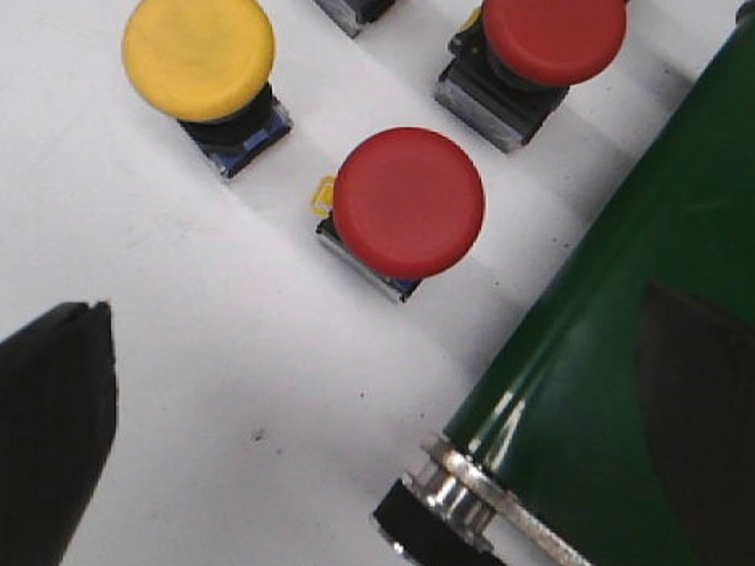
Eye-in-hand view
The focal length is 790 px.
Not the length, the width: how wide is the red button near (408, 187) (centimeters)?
3.8 centimeters
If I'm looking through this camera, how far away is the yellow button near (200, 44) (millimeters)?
202 millimeters
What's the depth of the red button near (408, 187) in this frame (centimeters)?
19.6 centimeters
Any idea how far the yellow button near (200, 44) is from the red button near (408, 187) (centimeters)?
6.4 centimeters
